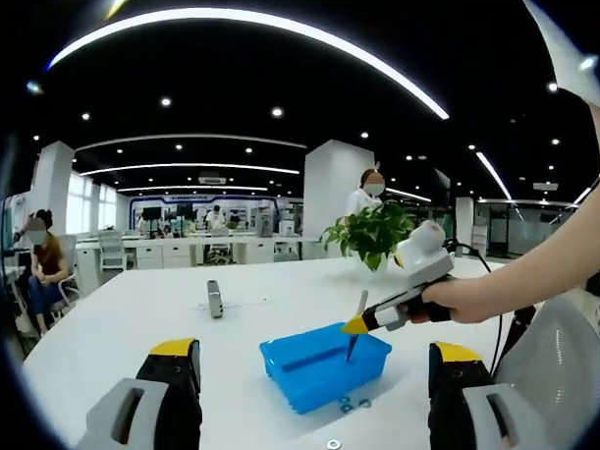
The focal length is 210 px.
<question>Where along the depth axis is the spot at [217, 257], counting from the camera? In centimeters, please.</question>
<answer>It's about 491.7 cm away.</answer>
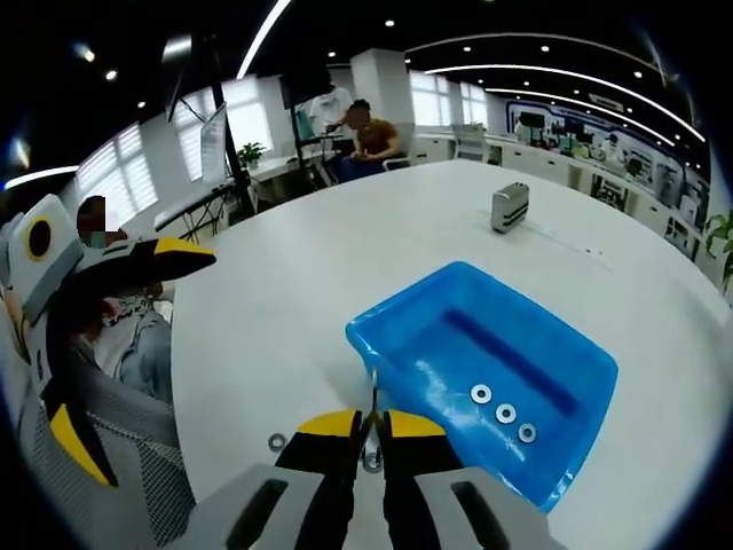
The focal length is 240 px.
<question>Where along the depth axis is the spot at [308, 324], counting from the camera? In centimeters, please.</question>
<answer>It's about 24.4 cm away.</answer>
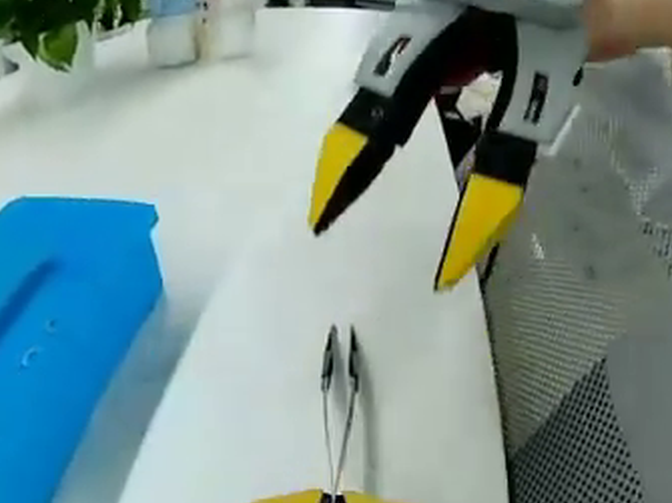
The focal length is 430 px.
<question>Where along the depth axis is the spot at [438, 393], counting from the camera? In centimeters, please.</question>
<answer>It's about 18.2 cm away.</answer>
